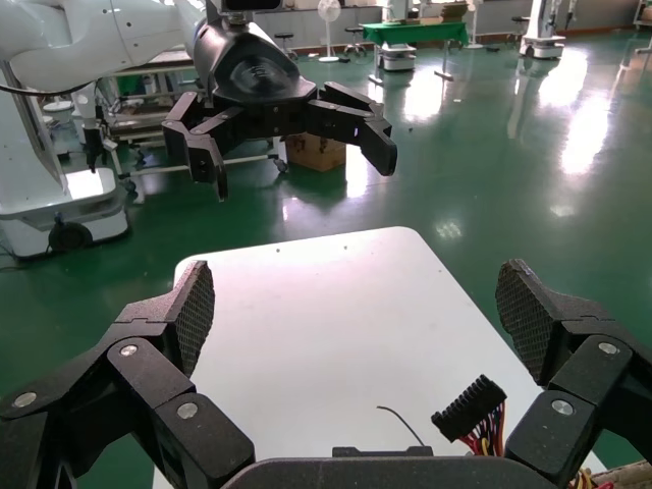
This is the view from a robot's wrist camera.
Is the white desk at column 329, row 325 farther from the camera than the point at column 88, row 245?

no

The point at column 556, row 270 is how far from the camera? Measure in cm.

207.6 cm

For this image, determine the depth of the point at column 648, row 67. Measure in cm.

560.0 cm

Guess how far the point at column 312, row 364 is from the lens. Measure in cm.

74.0 cm

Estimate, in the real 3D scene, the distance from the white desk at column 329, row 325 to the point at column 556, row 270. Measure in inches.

65.2 in

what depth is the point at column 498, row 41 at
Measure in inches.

281.1 in

